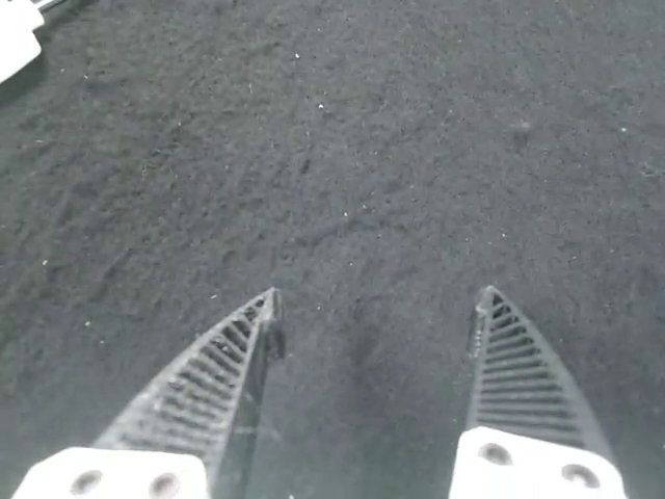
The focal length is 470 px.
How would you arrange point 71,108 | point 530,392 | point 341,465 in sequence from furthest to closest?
point 71,108 → point 341,465 → point 530,392

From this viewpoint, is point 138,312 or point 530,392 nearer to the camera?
point 530,392

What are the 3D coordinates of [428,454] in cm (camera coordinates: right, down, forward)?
(3.3, 6.8, 15.2)

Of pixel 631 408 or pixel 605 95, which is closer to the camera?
pixel 631 408

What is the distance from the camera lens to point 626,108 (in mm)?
196

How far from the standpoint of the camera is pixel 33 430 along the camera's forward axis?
14.6 cm

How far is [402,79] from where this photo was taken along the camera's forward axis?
7.59 inches

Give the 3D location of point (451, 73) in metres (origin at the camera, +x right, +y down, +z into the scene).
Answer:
(0.052, -0.070, 0.195)

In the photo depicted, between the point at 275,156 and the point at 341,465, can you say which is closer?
the point at 341,465

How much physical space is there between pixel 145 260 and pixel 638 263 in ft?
0.587

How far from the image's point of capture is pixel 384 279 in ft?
0.551

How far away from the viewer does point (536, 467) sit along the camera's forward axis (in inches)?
2.89

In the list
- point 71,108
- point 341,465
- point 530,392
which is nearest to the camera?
point 530,392

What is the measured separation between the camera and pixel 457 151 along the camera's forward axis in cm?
18.5

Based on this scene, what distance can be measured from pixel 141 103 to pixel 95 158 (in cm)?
2.7

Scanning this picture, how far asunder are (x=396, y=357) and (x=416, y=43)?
129mm

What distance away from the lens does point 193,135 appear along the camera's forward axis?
17.8cm

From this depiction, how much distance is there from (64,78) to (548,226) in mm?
191

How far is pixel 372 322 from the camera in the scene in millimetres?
163

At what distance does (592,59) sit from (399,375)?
6.23 inches

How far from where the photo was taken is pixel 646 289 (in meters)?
0.173

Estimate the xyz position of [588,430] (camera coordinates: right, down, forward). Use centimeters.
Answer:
(4.6, 3.3, 8.3)

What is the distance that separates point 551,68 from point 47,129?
0.201 metres
